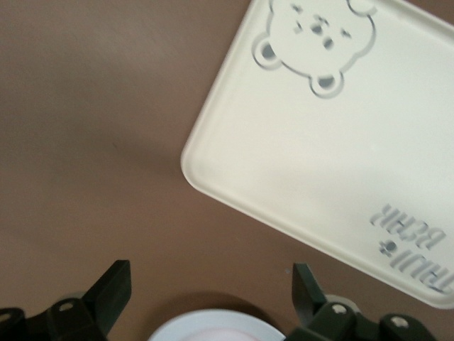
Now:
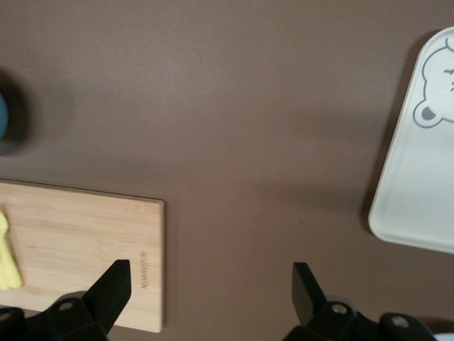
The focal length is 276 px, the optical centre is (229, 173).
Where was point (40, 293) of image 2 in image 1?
out of view
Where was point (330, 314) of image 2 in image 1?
on the gripper
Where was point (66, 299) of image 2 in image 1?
on the gripper
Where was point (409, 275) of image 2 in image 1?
[217, 242]
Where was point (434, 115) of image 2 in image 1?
[275, 56]
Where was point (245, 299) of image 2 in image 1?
[35, 224]
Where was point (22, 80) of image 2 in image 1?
out of view
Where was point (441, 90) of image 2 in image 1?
[286, 28]
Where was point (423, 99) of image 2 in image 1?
[266, 31]
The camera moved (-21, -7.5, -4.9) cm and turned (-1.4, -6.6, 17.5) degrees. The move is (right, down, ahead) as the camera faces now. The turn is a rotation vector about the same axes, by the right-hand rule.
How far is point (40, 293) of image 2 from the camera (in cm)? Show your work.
Match in image 1: out of view, so can't triangulate
Depth by eye ≈ 47.8 cm
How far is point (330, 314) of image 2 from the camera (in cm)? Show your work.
Match in image 1: it moves with the camera, so can't triangulate
Depth by eye ≈ 10.2 cm
